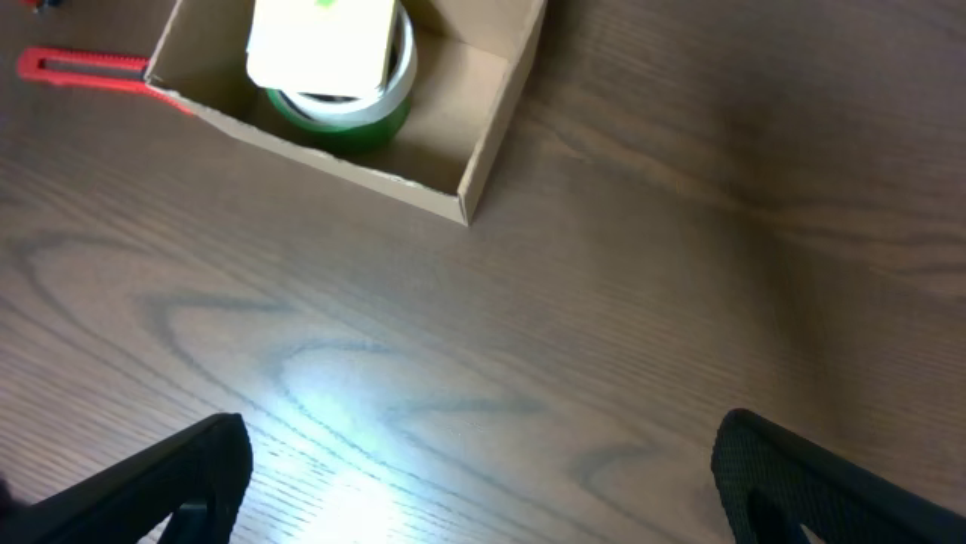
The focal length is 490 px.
Query: Measure how far the box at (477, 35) sits above or below the gripper's centerline in the wrist view. No need to be exact.
Result: 79 mm up
Query: Looking down the gripper's axis, how far ahead of the tips is the box? No need to be exact.
Result: about 315 mm
